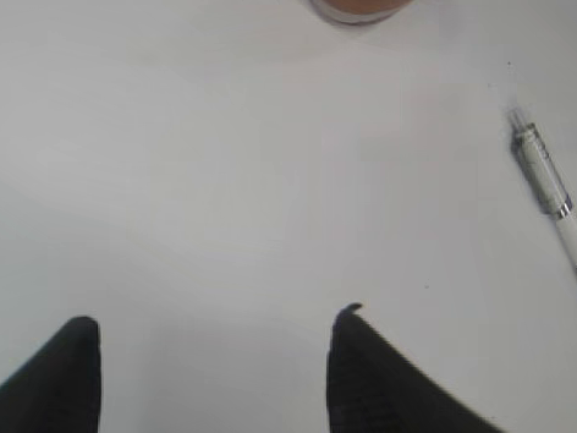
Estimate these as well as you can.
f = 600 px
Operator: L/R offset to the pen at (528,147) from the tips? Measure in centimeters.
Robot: Right by 17.0 cm
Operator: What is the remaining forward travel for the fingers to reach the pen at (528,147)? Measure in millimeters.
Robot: Roughly 213 mm
